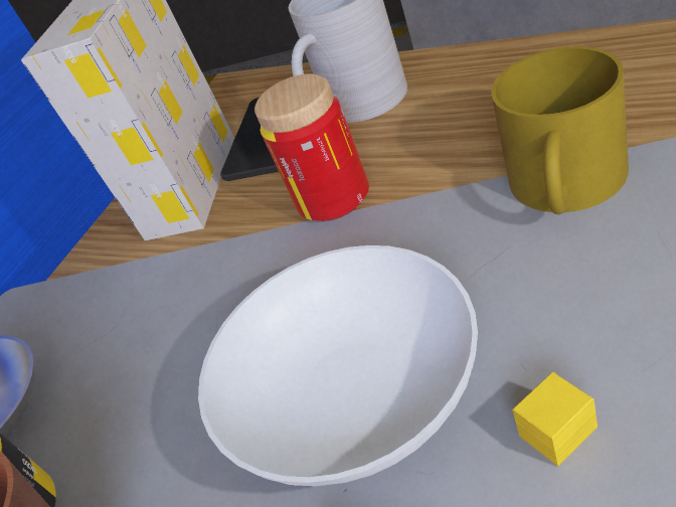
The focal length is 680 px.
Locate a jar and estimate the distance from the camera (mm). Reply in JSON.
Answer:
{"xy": [312, 147], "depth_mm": 518}

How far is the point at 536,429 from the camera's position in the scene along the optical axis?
0.348 meters

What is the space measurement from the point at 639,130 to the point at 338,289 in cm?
26.9

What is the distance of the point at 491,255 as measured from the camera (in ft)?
1.587

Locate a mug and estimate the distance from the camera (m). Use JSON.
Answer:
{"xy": [570, 132], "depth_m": 0.444}

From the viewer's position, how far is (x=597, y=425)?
1.194 ft

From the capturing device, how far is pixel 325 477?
34.5 centimetres

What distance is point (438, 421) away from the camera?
1.138ft

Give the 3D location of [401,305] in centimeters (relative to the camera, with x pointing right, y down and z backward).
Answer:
(4.3, 3.5, -45.5)

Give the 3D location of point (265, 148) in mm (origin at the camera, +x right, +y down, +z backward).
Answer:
(-72, -104, -678)

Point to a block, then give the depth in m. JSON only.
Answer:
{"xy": [555, 417], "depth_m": 0.347}

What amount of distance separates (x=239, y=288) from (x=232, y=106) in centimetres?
31.5

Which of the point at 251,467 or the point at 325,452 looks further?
the point at 325,452

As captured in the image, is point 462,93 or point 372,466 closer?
point 372,466

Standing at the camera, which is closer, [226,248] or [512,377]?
[512,377]

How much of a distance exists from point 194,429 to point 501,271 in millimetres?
233

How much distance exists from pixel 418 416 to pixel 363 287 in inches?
4.20

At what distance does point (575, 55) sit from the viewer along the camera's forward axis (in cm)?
49.0

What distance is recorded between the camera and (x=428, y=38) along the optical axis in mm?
1743

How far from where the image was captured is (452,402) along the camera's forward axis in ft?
1.156
